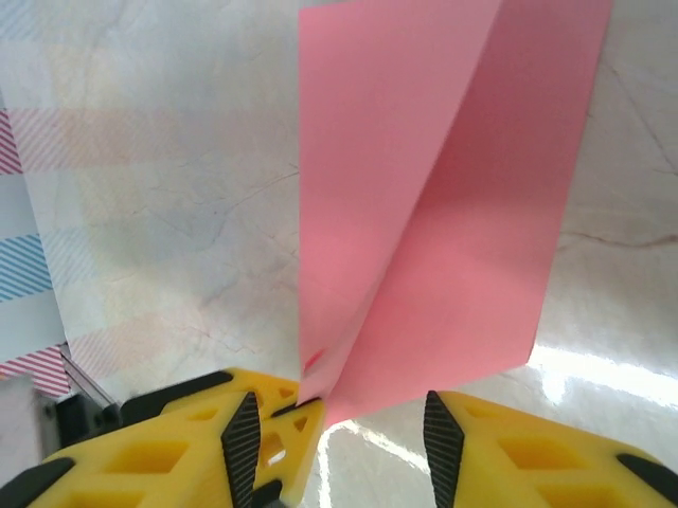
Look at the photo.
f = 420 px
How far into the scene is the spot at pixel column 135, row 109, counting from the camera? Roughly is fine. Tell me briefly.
I'd say 11 in.

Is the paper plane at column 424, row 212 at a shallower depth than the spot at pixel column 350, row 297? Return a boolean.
True

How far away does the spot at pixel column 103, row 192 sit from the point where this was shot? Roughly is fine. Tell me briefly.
Roughly 14 in.

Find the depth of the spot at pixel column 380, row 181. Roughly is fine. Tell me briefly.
About 6 in from the camera.

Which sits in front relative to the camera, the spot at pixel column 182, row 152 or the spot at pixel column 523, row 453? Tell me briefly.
The spot at pixel column 523, row 453 is closer to the camera.

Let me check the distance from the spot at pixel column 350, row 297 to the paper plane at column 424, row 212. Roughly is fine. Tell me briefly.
About 2 in, straight-line.

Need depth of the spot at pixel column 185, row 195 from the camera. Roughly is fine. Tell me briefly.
Roughly 10 in from the viewpoint.

